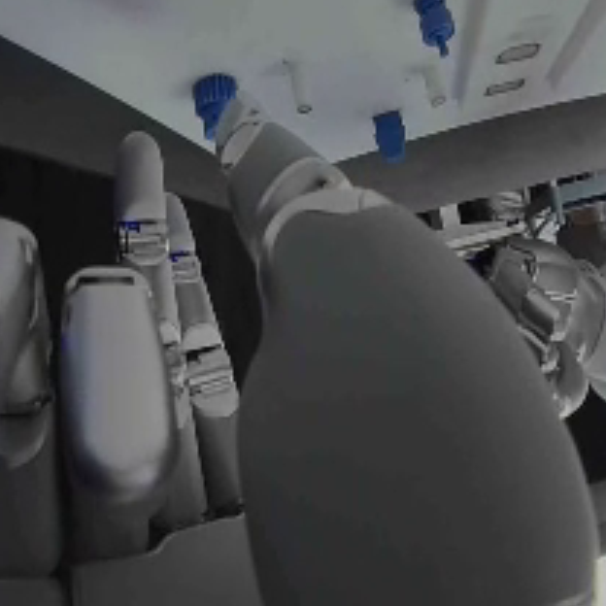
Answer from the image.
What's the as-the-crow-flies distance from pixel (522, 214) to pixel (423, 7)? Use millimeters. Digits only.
1634

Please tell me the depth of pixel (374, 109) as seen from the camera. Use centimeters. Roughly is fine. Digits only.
23

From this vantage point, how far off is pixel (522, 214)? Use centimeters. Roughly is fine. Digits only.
150

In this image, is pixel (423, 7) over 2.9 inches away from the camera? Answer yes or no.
yes

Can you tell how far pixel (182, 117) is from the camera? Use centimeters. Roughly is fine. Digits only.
20

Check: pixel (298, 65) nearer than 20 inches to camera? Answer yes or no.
yes

